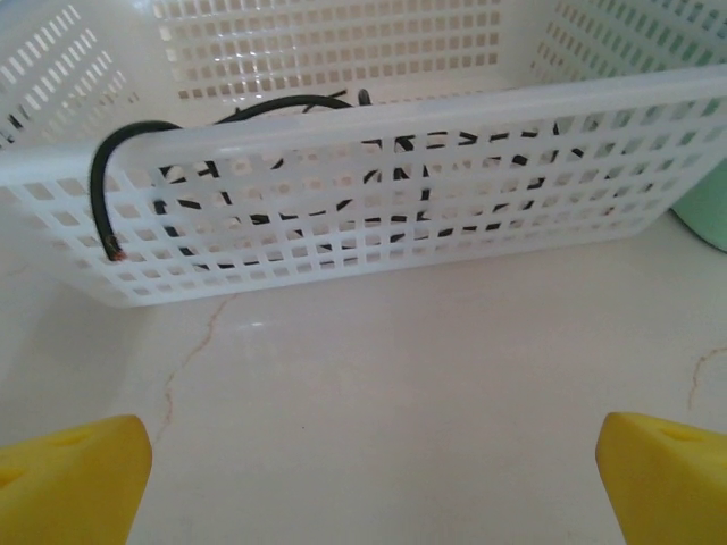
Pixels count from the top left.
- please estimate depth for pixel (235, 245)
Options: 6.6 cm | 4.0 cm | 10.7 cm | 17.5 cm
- 17.5 cm
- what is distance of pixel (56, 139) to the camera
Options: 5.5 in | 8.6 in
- 8.6 in
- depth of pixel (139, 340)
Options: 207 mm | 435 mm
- 207 mm
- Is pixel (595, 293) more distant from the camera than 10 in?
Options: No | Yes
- No
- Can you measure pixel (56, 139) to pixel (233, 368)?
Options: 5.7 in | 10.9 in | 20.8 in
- 5.7 in
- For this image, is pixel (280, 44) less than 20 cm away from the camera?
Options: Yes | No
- No
